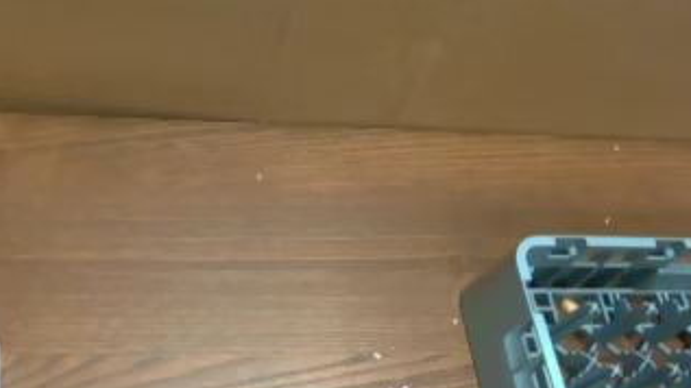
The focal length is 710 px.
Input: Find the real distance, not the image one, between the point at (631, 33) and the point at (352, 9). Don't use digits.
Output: twenty-eight centimetres
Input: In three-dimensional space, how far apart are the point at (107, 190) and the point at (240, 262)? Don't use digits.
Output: fifteen centimetres
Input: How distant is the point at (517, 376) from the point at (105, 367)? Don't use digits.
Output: thirty-four centimetres
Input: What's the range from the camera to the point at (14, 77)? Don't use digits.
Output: sixty-four centimetres
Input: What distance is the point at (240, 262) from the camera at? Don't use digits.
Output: sixty-six centimetres
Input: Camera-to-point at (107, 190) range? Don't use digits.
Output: sixty-six centimetres
